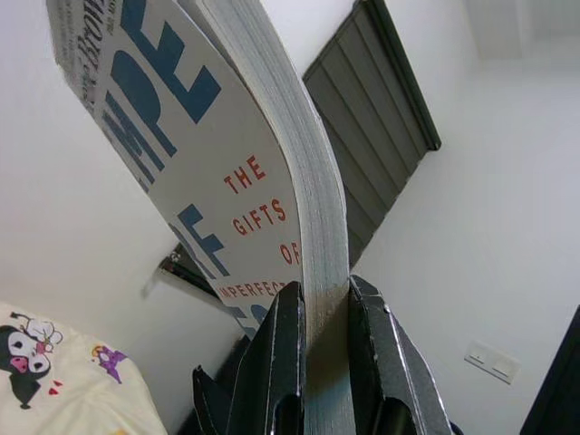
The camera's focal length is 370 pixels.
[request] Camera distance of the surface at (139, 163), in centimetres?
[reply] I'd estimate 18.3 centimeters.
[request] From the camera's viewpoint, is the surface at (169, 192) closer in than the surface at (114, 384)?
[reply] yep
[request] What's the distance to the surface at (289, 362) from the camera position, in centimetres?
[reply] Estimated at 7.2 centimeters.
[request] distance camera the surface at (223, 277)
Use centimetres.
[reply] Depth: 18.1 centimeters.
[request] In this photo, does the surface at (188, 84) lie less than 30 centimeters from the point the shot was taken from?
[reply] yep
